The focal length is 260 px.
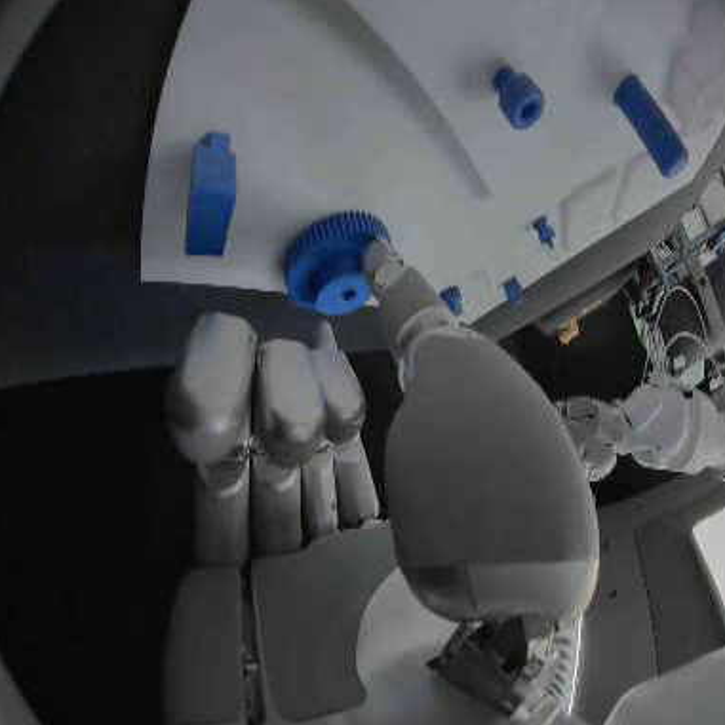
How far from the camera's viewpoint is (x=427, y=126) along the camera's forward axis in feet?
0.287

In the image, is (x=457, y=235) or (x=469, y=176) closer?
(x=469, y=176)

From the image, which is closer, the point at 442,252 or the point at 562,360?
the point at 442,252

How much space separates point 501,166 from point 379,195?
69mm

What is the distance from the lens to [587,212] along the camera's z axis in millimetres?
156

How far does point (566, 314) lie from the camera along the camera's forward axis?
120.2cm

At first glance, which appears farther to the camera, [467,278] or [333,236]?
[467,278]

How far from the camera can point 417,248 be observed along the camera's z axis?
163 millimetres

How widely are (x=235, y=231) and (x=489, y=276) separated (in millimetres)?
233

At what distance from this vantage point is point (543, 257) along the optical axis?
0.776 feet

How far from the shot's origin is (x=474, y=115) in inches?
3.27

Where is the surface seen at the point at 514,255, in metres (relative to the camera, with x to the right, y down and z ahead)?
(0.143, -0.083, 0.211)

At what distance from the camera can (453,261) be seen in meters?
0.191

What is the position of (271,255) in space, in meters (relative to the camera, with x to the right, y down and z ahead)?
(-0.047, -0.044, 0.125)

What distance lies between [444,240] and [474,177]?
48 mm

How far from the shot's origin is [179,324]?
144mm

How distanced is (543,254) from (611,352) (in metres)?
2.849
